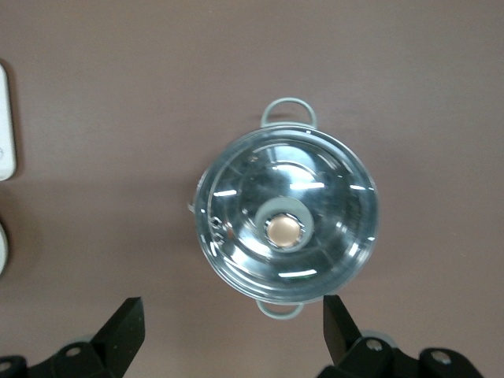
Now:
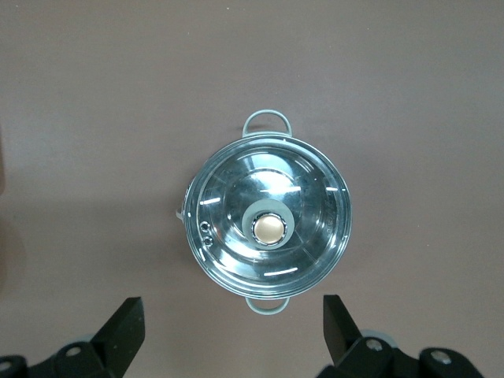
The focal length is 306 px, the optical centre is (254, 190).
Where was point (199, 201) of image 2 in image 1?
[212, 194]
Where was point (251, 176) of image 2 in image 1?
[270, 169]
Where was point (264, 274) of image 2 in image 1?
[279, 275]
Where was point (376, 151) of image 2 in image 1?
[411, 148]
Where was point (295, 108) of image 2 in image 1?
[322, 97]
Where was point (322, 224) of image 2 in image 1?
[343, 227]
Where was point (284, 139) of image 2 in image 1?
[307, 132]
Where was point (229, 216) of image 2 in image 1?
[244, 211]
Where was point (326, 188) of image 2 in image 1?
[351, 187]
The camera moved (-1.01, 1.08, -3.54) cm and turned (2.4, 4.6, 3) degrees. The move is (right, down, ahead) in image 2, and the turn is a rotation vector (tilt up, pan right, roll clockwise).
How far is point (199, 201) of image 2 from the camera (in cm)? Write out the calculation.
In image 1: (212, 194)
Lens distortion: small
Without the rotation = (212, 194) rotated by (-2.4, -4.6, -3) degrees = (187, 210)
Disparity in x = 187 - 199 = -12 px
Pixels from centre = 187 - 254 = -67 px
Depth = (focal length * move right - pixels from centre * move ahead) / disparity = (306 * (-1.01) - (-67) * (-3.54)) / (-12) = (-309.06 - 237.18) / (-12) = -546.24 / (-12) = 45.5 cm
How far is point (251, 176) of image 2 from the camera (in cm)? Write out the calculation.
In image 1: (270, 169)
Lens distortion: small
Without the rotation = (270, 169) rotated by (-2.4, -4.6, -3) degrees = (245, 182)
Disparity in x = 245 - 251 = -6 px, too small to triangulate
Depth ≈ 53.5 cm
